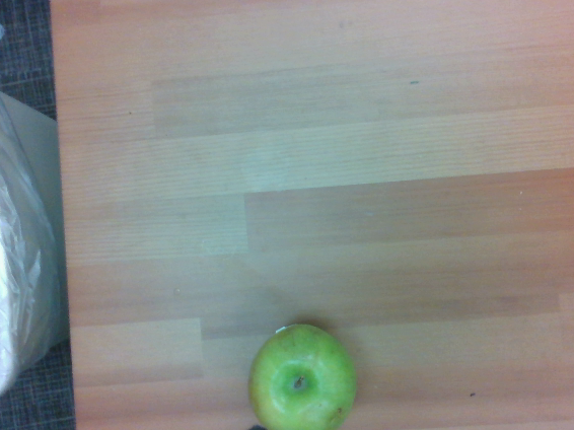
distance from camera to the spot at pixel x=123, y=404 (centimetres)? 42.5 centimetres.
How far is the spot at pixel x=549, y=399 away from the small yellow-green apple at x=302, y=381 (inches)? 6.7 inches.
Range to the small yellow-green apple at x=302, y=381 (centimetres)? 37.8 centimetres.
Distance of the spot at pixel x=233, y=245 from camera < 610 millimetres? Yes.
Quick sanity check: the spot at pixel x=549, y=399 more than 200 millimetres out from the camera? Yes.
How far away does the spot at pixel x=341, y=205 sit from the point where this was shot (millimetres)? 425 millimetres.
